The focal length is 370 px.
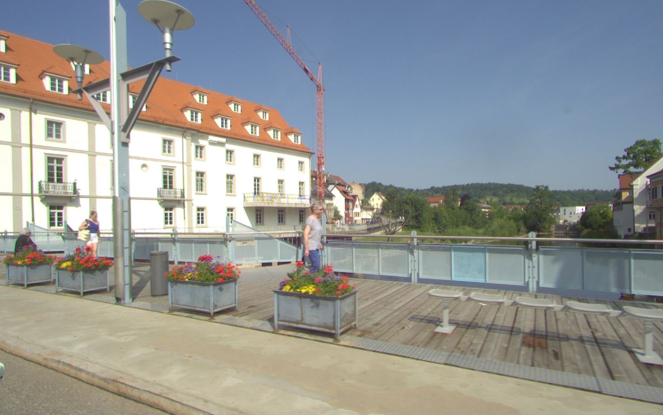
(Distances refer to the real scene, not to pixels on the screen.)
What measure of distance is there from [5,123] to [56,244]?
16602 mm

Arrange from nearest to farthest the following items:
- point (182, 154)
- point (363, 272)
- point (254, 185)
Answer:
point (363, 272), point (182, 154), point (254, 185)

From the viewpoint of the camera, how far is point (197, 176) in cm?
3906

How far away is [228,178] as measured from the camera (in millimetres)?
41769

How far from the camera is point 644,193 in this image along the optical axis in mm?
66435

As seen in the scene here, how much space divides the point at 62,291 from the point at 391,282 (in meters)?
6.68

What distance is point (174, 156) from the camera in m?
36.6

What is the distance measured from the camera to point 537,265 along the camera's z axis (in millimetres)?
6844

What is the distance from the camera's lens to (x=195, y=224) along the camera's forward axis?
38.5m

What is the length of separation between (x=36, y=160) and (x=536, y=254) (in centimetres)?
3416

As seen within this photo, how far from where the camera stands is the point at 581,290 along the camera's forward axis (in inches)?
255

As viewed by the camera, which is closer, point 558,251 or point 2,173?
point 558,251

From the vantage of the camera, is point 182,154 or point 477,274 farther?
point 182,154

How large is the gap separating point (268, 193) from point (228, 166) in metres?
5.99

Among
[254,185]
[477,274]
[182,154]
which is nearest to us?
[477,274]

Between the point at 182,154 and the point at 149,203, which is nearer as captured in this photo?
the point at 149,203

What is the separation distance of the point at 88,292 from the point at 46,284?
191 cm

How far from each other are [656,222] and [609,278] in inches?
3105

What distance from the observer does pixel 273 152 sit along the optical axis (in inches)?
1846

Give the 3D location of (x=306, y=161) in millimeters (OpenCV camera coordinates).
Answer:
(-3503, -6014, 51361)

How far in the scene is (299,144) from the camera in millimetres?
51829

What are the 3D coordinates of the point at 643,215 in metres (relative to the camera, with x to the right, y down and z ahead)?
(55.98, 1.34, 66.34)

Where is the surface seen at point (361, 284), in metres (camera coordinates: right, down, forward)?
(0.63, 1.58, 7.86)
